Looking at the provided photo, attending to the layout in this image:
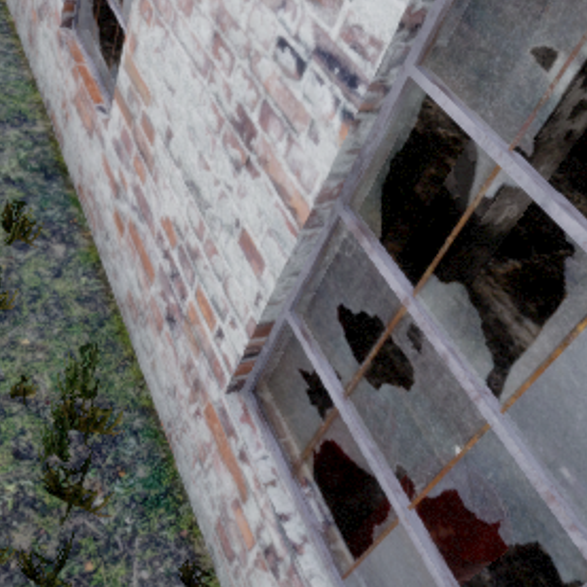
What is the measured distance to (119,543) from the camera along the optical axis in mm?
4600

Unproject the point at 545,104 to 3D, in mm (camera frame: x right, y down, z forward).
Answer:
(1995, -1546, 5517)

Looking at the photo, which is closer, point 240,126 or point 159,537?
point 240,126

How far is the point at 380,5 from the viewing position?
255cm

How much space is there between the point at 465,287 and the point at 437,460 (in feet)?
10.2

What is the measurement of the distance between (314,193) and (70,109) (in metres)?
4.16

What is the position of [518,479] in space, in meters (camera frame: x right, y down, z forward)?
(1.74, 1.42, 5.98)

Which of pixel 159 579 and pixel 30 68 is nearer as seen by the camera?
pixel 159 579

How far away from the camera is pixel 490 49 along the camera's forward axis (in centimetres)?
1222

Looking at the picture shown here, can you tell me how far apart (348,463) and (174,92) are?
2.76 meters

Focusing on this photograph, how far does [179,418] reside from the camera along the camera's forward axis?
4.92m

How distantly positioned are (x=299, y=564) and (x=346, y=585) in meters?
0.25

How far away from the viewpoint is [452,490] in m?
4.39

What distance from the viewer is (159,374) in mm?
5136

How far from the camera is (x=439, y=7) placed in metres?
2.47

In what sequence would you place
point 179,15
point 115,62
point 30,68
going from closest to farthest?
1. point 179,15
2. point 30,68
3. point 115,62

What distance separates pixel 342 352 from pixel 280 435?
6.82ft

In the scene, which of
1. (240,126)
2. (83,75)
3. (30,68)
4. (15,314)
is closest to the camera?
(240,126)

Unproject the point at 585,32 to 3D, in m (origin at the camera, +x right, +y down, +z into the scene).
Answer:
(2.18, -1.99, 5.12)

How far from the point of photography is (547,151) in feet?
19.3

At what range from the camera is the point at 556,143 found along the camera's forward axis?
5.84 metres

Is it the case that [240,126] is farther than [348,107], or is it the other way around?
[240,126]

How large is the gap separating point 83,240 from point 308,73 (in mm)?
3749
